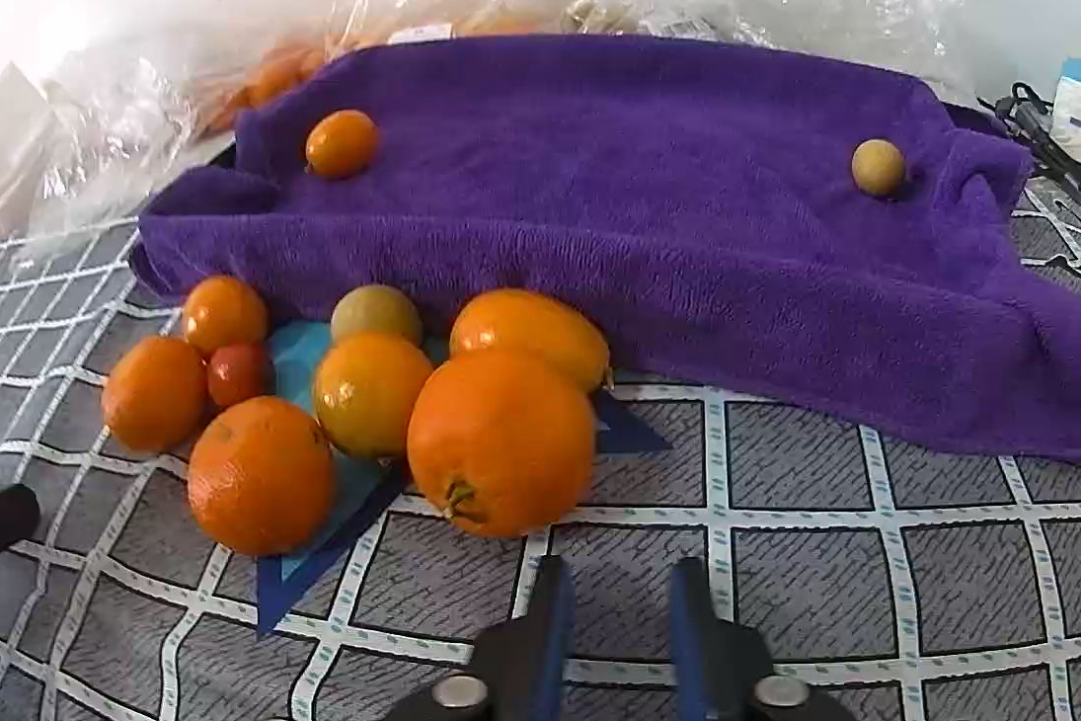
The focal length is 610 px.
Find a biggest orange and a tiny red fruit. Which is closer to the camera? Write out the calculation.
Biggest orange: pixel (501, 440), depth ~ 11.9 cm
Tiny red fruit: pixel (238, 373), depth ~ 15.6 cm
Comparison: 11.9 < 15.6
Closer to the camera: biggest orange
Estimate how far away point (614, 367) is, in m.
0.173
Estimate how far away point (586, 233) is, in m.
0.153
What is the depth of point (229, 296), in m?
0.167
